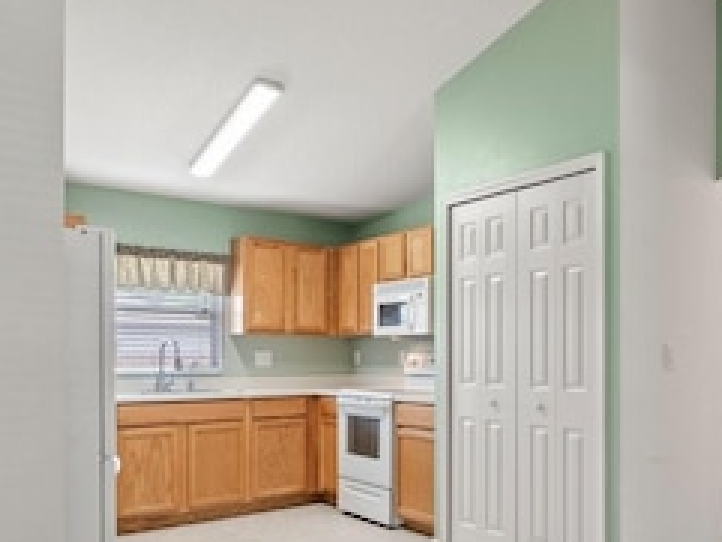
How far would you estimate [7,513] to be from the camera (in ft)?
11.0

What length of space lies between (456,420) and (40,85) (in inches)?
96.8

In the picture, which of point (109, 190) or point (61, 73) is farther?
point (109, 190)

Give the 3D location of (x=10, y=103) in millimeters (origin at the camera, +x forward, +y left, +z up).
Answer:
(3525, 1252, 619)

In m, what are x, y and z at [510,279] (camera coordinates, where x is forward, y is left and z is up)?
(3.79, -0.85, -0.05)

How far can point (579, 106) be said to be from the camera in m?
3.42

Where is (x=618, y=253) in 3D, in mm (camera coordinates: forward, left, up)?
(3131, -1218, 92)

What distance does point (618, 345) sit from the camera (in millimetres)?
3065

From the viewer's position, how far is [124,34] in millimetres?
4219

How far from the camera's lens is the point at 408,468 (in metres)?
4.79

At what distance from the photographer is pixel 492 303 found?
3.92 m

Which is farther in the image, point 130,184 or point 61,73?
point 130,184

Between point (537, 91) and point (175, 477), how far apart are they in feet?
12.0

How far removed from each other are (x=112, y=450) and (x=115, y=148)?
2.44 meters

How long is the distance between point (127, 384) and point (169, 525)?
4.45 ft

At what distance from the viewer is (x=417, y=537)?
15.1 ft

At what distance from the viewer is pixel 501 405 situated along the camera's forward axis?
149 inches

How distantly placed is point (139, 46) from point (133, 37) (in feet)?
0.28

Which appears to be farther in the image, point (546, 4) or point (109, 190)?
point (109, 190)

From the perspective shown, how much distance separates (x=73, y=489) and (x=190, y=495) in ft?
6.51

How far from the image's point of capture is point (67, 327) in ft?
11.9
